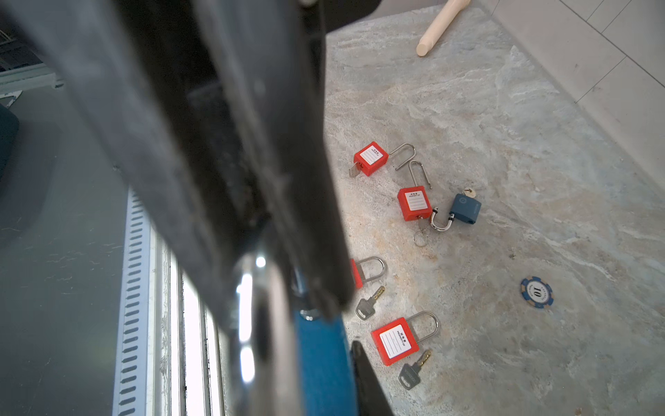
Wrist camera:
Operator: If the arm on the image's right takes whichever of the two is further right, which does it take, the blue padlock @ <320, 363> or the poker chip @ <537, 291>?
Robot: The poker chip
Operator: To crop away whatever lies beyond the blue padlock @ <320, 363>, on the side opposite the poker chip @ <537, 291>, which edge of the image would you trim, right or left?
Robot: Left
